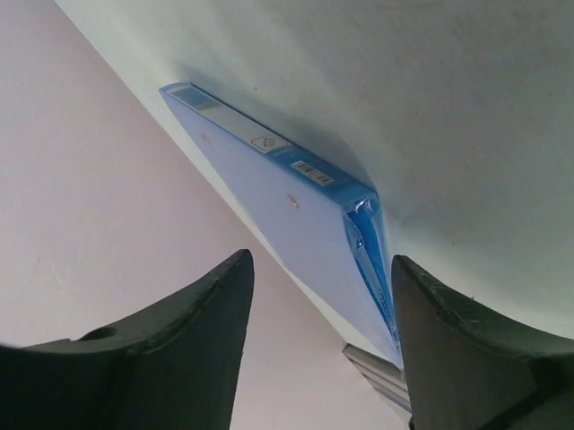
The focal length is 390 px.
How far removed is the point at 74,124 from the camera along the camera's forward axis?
1.647 feet

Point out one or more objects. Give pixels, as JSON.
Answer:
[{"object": "blue case", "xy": [282, 202]}]

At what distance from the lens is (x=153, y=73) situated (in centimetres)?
31.2

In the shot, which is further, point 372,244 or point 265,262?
point 265,262

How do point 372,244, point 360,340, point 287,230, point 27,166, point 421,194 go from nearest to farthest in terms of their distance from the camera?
point 421,194, point 372,244, point 287,230, point 360,340, point 27,166

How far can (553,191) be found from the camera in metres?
0.09

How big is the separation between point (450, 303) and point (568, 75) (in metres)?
0.05

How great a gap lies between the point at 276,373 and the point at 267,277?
0.410 ft

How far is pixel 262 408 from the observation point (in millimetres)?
495

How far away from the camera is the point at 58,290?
0.47m

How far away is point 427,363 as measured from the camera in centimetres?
9.4

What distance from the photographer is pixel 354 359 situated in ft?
1.60

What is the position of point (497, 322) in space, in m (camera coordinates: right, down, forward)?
(0.044, 0.023, 0.077)

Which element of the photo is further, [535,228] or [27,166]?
[27,166]

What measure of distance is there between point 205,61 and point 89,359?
186 millimetres

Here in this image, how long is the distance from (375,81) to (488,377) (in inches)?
3.29

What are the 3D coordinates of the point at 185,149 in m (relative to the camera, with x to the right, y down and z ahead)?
(-0.109, -0.071, 0.429)

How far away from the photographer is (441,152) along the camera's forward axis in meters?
0.11
